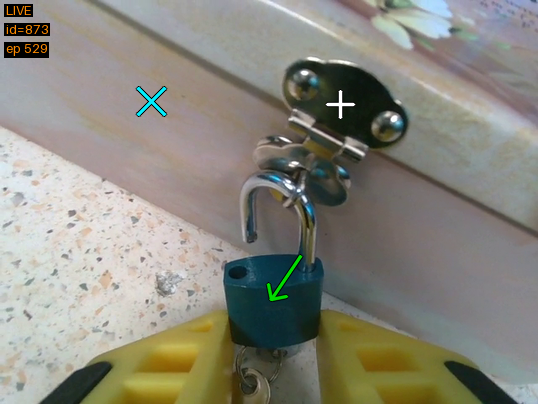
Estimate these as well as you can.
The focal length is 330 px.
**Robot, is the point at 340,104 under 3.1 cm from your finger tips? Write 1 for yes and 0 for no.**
0

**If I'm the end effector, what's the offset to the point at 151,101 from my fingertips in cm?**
3.0 cm to the left, 6.0 cm up and 1.4 cm forward to reach the point at 151,101.

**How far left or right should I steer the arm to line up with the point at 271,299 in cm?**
For the point at 271,299: 0.1 cm to the left.

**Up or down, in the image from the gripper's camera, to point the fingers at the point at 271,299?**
Up, in the image.

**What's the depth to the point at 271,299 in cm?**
It's roughly 8.0 cm from the lens.

